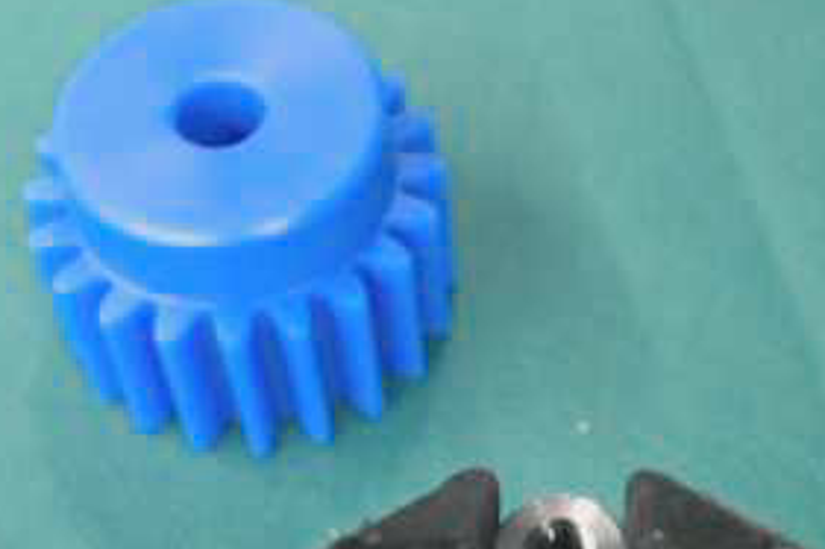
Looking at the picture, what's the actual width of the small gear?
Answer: Approximately 6.3 cm.
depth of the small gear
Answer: Approximately 27.0 cm.
